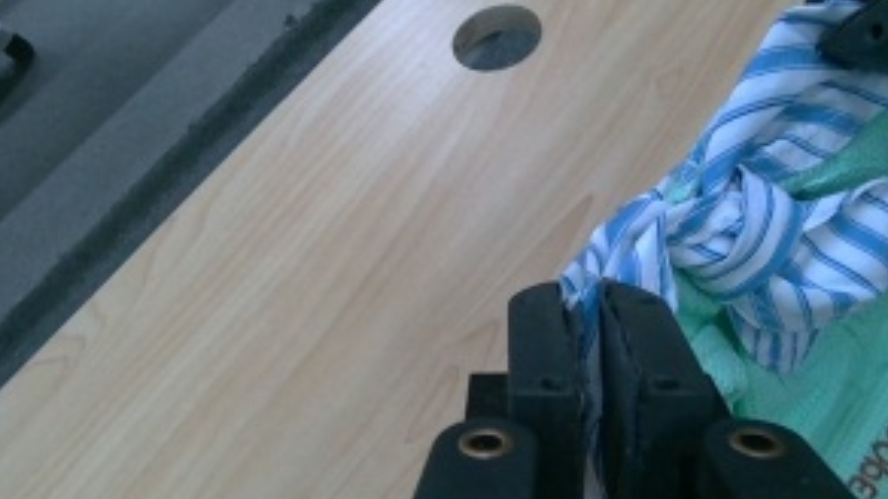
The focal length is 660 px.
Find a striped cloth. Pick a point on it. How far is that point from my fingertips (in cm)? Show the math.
Where the fingertips would meet: pixel (570, 345), depth ~ 11.4 cm
Striped cloth: pixel (795, 260), depth ~ 12.0 cm
Forward = object depth - fingertip depth = 12.0 - 11.4 = 0.6 cm
Right of the fingertips ~ 4.1 cm
Down from the fingertips ~ -1.5 cm
Total distance = sqrt(forward**2 + right**2 + down**2) = sqrt(0.6**2 + 4.1**2 + (-1.5)**2) = 4.4 cm
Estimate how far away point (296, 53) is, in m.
1.281
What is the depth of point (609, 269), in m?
0.100
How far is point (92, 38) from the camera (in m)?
1.394
